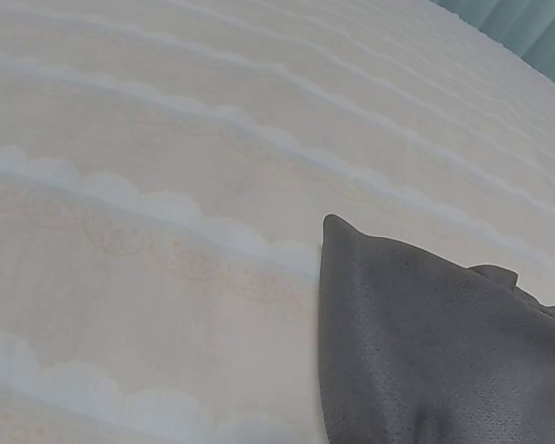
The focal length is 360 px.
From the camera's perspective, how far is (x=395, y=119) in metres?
0.271

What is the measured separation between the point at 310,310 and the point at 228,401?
47 millimetres

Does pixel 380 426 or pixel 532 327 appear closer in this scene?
pixel 380 426

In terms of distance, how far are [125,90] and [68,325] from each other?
5.61 inches

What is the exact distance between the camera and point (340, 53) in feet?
1.091

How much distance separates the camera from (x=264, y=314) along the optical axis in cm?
12.9

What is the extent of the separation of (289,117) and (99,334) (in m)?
0.162

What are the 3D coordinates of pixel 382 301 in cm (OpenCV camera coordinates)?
(4.2, 3.1, 13.7)

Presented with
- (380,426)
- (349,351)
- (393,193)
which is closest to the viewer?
(380,426)

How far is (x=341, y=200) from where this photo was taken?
0.185 meters

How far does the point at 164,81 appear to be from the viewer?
22.1 centimetres

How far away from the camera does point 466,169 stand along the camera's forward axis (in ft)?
0.834

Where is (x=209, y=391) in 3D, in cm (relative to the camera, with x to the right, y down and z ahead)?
(-2.4, 5.1, 10.6)

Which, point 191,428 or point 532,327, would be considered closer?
point 191,428

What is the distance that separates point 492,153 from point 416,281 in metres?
0.224

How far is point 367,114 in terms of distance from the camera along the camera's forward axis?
260 millimetres

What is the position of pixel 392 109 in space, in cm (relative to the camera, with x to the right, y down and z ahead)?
(8.7, -9.3, 28.1)

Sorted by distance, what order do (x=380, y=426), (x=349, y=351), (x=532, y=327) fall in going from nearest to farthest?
(x=380, y=426) → (x=349, y=351) → (x=532, y=327)

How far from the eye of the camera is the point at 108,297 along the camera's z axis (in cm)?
12.2

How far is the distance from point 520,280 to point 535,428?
101 mm

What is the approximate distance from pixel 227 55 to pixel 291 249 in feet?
0.579

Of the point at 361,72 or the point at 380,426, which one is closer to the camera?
the point at 380,426

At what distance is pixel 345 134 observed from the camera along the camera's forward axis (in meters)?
0.231
